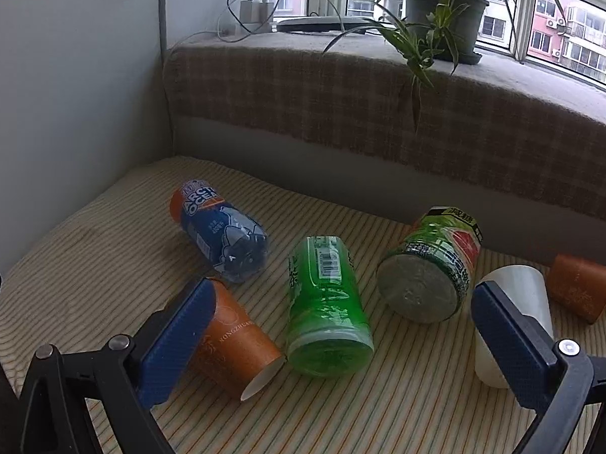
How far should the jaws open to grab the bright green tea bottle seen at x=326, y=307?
5.6 cm.

